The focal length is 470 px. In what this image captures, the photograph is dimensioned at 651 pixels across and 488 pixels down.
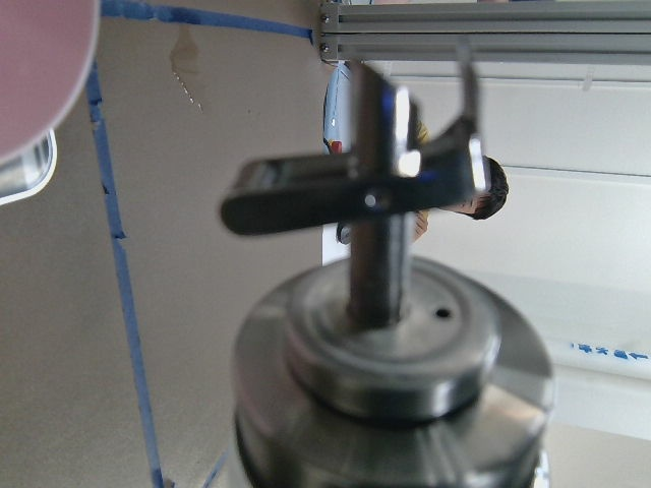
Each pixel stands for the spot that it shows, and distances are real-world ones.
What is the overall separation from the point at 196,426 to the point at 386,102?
1.222 feet

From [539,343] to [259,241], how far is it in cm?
37.7

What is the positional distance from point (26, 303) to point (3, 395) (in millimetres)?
44

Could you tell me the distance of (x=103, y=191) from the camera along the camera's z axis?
0.269 m

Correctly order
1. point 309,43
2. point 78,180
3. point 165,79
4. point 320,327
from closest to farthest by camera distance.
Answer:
point 320,327 < point 78,180 < point 165,79 < point 309,43

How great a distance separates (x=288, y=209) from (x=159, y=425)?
0.300 meters

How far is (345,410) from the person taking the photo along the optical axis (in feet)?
0.365

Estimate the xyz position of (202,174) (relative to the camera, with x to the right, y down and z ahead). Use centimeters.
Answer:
(-9.7, -5.3, 36.7)

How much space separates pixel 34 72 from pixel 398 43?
517 mm

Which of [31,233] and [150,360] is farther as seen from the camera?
[150,360]

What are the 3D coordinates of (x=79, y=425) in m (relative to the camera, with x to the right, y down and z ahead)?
(-0.144, 0.107, 0.273)

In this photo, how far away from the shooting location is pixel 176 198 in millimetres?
337

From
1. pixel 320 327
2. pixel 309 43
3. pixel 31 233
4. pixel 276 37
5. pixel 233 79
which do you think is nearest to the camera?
pixel 320 327

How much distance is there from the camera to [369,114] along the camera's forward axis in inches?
4.37

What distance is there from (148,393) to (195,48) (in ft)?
0.817

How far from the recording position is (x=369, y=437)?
0.349 feet

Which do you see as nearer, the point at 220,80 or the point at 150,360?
the point at 150,360

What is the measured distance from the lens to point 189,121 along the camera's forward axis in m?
0.341

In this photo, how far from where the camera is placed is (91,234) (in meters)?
0.264

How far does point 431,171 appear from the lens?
0.112 meters

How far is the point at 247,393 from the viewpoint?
0.120m

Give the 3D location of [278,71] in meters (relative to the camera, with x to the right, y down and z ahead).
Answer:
(-0.049, -0.174, 0.478)

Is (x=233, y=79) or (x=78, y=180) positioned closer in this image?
(x=78, y=180)
